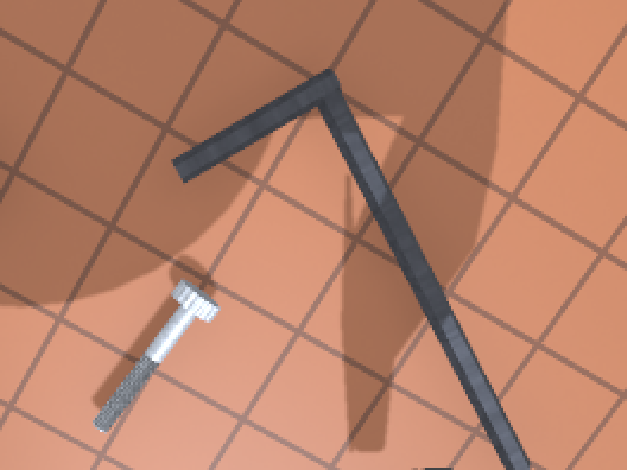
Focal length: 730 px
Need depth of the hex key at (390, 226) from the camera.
Approx. 11.1 cm.
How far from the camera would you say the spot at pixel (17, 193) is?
Approx. 10.2 cm.
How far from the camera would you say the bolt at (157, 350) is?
Approx. 10.4 cm.
